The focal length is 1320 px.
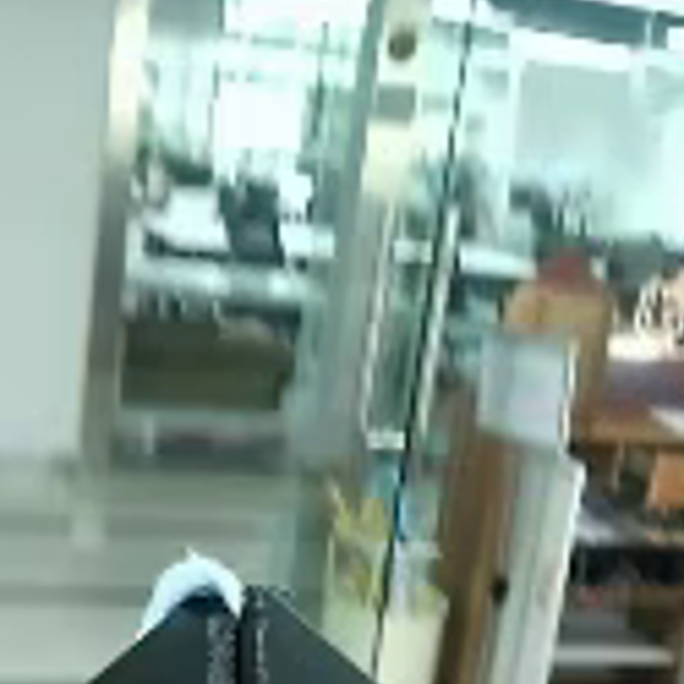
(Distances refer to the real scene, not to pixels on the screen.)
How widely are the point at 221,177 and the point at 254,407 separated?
47.2cm

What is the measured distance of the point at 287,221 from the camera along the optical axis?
2654 millimetres

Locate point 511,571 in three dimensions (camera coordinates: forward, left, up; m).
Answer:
(2.646, -0.341, -0.462)

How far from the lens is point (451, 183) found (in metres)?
2.670

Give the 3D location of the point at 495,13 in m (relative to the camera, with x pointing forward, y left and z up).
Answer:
(2.657, -0.298, 0.643)

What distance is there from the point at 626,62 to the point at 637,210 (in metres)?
0.298

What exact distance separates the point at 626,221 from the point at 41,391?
125.3 cm

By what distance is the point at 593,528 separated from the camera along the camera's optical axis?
107.24 inches

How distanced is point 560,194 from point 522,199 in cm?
8.4

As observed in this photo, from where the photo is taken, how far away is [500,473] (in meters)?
2.660

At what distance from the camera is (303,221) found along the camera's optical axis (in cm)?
266.1

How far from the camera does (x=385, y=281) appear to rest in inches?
105.28

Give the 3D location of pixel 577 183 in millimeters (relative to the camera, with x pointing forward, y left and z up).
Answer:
(2751, -478, 322)

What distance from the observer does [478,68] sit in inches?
104.87

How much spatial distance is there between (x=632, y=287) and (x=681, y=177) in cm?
24.7

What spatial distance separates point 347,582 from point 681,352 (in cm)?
86.3

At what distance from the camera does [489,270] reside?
2.709 m

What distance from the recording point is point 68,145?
2548 millimetres
